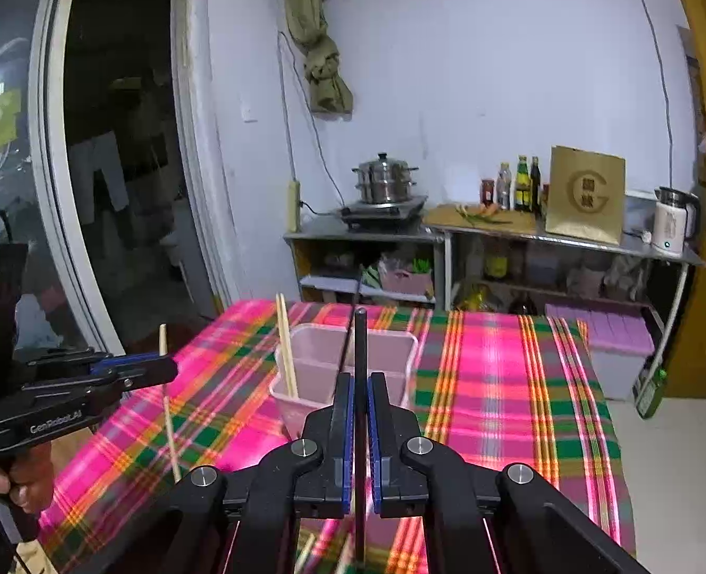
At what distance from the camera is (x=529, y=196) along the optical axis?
1293 millimetres

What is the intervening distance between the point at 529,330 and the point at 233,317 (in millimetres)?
645

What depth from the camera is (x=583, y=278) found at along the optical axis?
1.210 metres

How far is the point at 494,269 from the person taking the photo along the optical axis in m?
1.436

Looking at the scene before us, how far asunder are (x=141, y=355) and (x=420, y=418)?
34.7cm

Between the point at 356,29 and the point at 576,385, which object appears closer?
the point at 576,385

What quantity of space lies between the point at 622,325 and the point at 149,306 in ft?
10.901

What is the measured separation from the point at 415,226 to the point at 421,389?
0.964 meters

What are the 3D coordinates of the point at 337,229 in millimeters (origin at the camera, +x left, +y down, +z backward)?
(68, -256, -1433)

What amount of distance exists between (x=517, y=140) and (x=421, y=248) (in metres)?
0.724

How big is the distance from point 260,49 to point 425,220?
3.568 feet

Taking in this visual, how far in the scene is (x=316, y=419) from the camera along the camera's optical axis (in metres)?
0.092

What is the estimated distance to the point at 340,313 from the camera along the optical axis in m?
0.695

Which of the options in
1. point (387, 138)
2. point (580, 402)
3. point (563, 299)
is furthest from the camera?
point (387, 138)

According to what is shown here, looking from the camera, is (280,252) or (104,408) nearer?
(104,408)

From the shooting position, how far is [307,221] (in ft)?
5.318

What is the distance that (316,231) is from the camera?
1445 millimetres

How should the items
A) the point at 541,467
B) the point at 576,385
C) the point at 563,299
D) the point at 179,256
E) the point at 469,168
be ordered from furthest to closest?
1. the point at 179,256
2. the point at 469,168
3. the point at 563,299
4. the point at 576,385
5. the point at 541,467

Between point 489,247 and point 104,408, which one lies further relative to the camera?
point 489,247

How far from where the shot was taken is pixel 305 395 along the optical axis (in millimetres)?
369

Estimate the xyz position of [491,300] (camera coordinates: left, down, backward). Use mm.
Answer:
(-704, 65, -1545)

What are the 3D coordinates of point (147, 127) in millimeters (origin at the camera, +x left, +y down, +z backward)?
(1873, -1480, -2244)

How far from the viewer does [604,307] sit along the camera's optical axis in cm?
116.8
